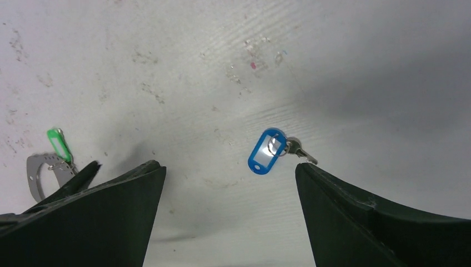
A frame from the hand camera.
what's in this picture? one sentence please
two dark gripper fingers reach over a pale, scuffed surface where a key with a plastic tag lies near the middle and another tagged item sits at the left.
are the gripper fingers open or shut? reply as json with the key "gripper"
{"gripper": "open"}
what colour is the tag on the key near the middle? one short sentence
the tag is blue.
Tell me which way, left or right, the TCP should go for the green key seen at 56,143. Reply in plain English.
With respect to the fingers, the green key seen at 56,143 is located on the left.
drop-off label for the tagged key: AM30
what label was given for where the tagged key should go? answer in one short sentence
the tagged key should go to AM30.
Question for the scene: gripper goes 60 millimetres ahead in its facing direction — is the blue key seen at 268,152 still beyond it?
No.
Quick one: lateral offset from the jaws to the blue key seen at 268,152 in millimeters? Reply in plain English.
Compared with the fingertips, the blue key seen at 268,152 sits off to the side by 34 millimetres right.
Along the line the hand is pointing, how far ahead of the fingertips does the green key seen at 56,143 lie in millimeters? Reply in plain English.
In the gripper's forward direction, the gap from the tips to the green key seen at 56,143 measures 114 millimetres.
